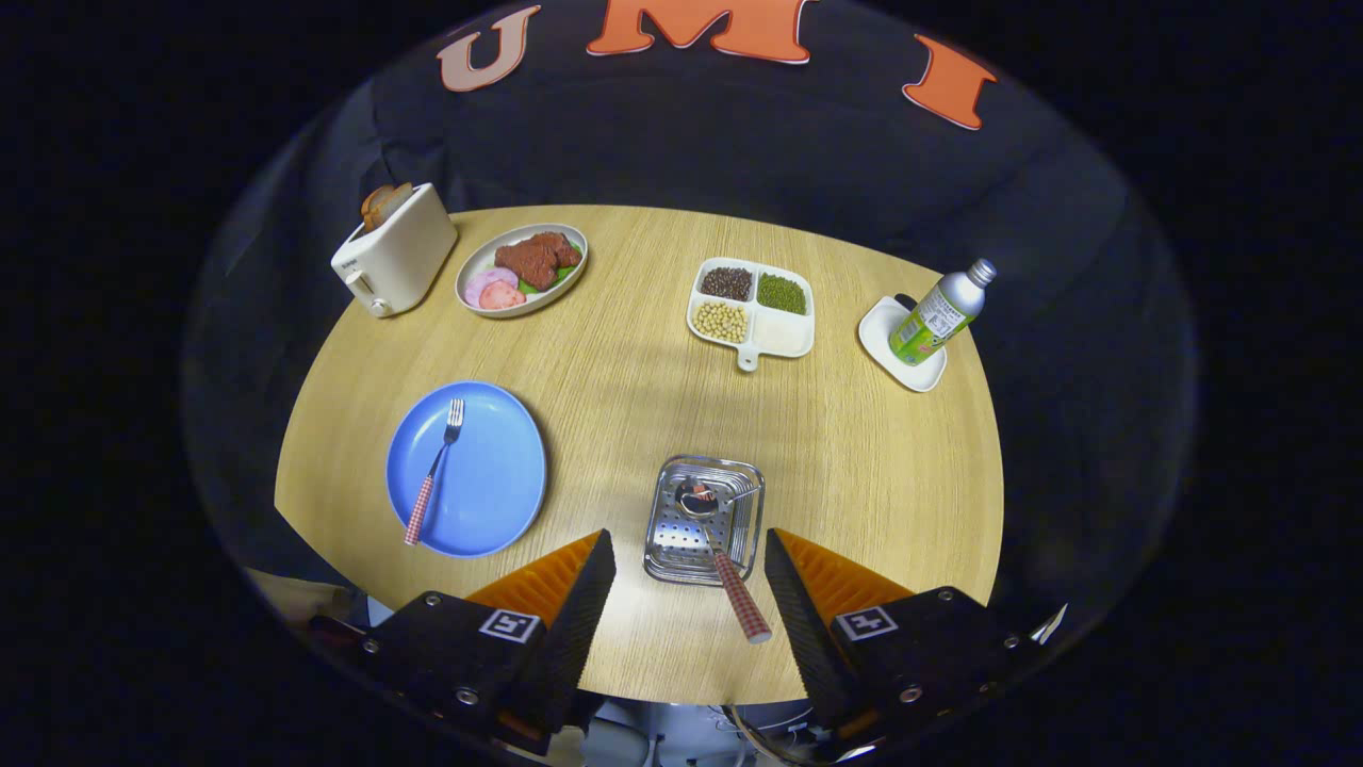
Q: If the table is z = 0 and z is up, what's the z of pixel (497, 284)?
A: approximately 2.0 centimetres
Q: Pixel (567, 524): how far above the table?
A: approximately 0.0 centimetres
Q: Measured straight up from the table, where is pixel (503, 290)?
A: approximately 1.8 centimetres
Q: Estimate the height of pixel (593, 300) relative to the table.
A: approximately 0.0 centimetres
